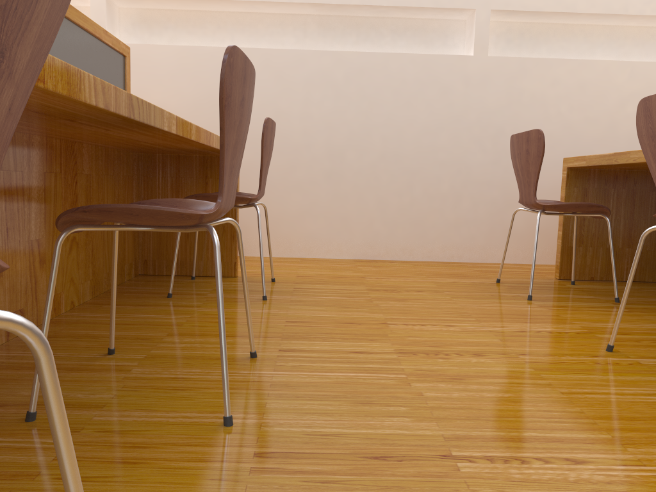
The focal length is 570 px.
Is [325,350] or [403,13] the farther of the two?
[403,13]

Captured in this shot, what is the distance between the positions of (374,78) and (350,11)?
0.45 m

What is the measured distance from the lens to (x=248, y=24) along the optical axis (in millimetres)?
3460

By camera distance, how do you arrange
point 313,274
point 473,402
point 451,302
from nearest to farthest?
point 473,402 < point 451,302 < point 313,274

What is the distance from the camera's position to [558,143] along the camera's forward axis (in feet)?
11.0

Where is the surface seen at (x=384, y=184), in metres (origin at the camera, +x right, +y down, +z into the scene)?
(0.33, -0.36, 3.36)

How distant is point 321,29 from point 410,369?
104 inches

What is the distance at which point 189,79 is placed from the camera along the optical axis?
129 inches

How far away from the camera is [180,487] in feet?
2.70

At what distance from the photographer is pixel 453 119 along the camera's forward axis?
10.9ft

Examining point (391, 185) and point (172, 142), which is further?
point (391, 185)

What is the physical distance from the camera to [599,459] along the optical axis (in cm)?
95

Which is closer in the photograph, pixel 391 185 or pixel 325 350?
pixel 325 350

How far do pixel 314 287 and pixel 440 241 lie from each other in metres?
1.22

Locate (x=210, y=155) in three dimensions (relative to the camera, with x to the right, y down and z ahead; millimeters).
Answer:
(-532, -410, 2570)

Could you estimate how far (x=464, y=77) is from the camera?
330 cm

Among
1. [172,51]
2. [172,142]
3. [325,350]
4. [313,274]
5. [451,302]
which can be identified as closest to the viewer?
[325,350]

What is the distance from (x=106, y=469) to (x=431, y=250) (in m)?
2.73

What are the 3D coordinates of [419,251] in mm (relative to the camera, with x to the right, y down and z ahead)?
(552, 33, 3409)

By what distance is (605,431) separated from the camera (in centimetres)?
106

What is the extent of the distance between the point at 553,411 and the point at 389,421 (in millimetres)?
348

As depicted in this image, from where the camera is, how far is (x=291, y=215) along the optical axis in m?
3.37

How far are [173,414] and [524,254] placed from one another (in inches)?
110
